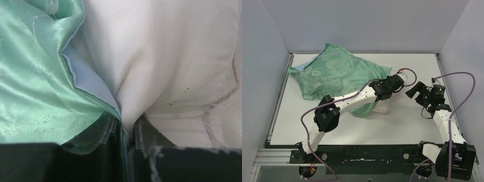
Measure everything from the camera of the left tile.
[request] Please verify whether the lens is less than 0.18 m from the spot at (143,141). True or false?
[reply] true
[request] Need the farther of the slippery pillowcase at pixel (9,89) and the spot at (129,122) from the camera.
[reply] Of the slippery pillowcase at pixel (9,89) and the spot at (129,122), the one with the larger depth is the slippery pillowcase at pixel (9,89).
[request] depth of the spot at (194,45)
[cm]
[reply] The spot at (194,45) sits 12.3 cm from the camera.
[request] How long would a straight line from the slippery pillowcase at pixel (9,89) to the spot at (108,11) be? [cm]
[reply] The vector from the slippery pillowcase at pixel (9,89) to the spot at (108,11) has a length of 12.0 cm.
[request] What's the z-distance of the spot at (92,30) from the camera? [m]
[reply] In camera coordinates, the spot at (92,30) has a depth of 0.124 m.
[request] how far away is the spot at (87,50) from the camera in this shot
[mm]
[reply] In this image, the depth of the spot at (87,50) is roughly 129 mm.
